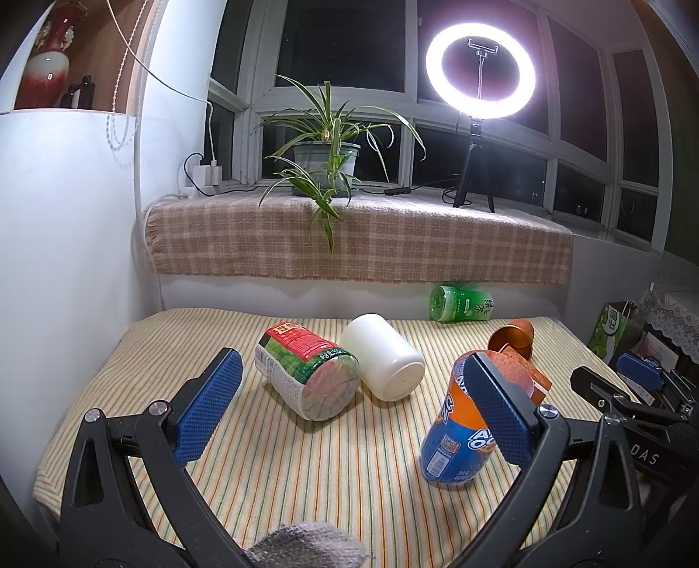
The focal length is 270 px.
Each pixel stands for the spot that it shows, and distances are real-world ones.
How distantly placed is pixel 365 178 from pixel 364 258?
0.81 meters

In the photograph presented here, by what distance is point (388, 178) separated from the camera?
1148 mm

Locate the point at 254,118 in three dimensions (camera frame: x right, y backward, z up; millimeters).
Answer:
(-412, -964, 680)

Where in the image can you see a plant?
[325, 162]

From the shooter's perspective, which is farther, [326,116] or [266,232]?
[326,116]

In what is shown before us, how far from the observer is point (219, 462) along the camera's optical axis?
0.19m

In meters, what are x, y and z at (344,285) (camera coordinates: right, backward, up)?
(-0.011, -0.479, -0.016)

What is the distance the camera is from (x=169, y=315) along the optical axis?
0.41 meters

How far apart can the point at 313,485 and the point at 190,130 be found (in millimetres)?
761

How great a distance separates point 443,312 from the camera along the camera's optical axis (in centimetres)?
44.4

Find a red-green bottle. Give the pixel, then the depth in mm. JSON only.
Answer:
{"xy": [309, 372], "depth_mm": 225}

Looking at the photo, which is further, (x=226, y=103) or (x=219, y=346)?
(x=226, y=103)

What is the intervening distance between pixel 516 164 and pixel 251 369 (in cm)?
147.4

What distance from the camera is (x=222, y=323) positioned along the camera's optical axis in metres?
0.41

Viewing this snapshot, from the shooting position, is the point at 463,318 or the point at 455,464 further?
the point at 463,318

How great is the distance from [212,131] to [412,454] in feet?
3.40

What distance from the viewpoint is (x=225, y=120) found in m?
0.86

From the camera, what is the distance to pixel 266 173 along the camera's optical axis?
1.12m

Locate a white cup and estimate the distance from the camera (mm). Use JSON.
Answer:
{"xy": [384, 356], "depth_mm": 273}

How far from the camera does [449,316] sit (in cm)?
44.8
